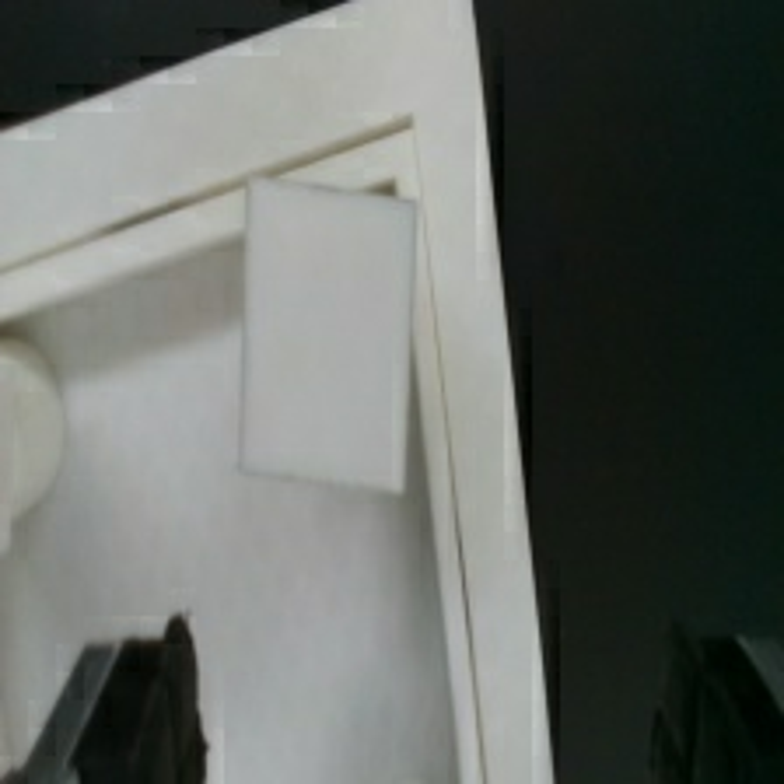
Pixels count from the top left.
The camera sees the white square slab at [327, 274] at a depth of 4 inches.
